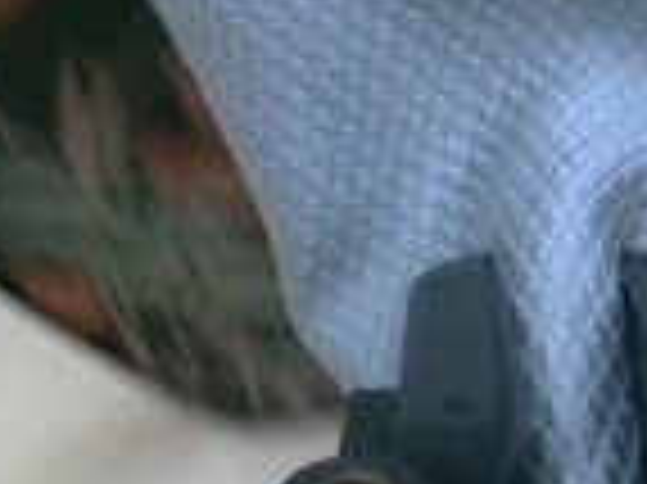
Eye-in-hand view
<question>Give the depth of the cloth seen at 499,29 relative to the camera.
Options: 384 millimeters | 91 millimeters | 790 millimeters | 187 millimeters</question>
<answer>91 millimeters</answer>
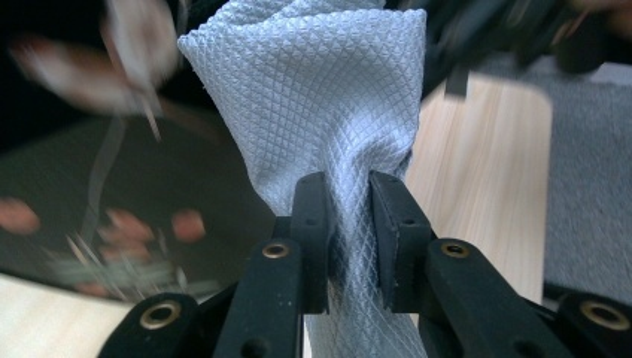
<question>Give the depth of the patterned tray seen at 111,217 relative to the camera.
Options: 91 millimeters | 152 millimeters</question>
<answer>152 millimeters</answer>
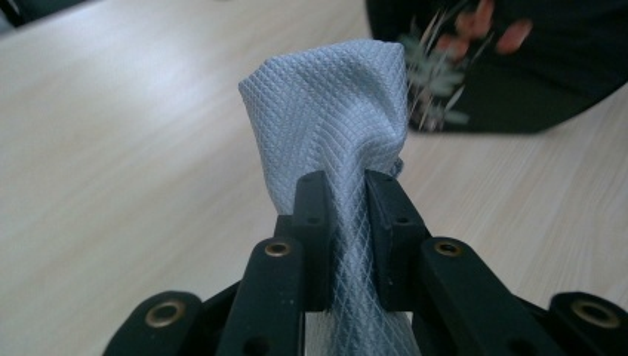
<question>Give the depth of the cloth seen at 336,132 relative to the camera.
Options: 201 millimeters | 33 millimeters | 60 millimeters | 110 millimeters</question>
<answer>110 millimeters</answer>
